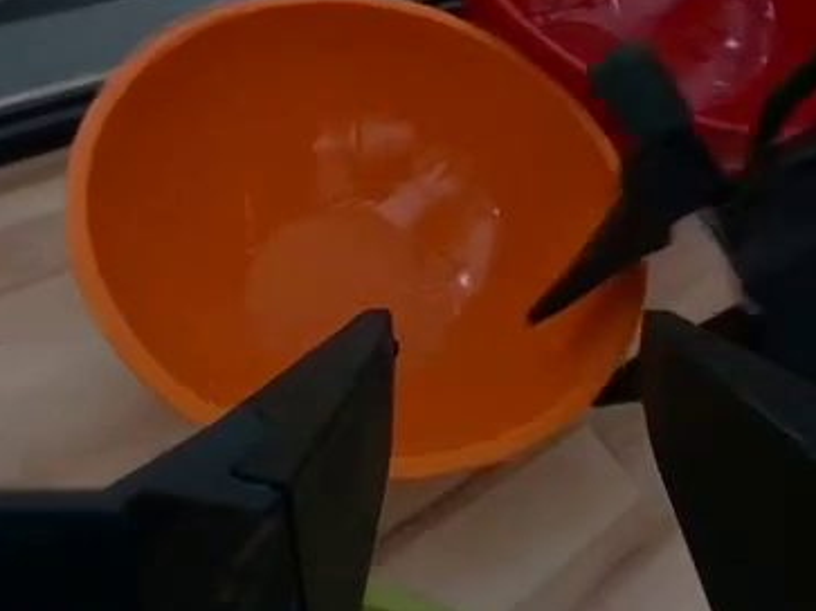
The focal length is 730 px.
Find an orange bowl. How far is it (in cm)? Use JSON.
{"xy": [338, 162], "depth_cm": 35.4}
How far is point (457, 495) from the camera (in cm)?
32.0
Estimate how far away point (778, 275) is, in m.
0.23
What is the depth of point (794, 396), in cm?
7.8
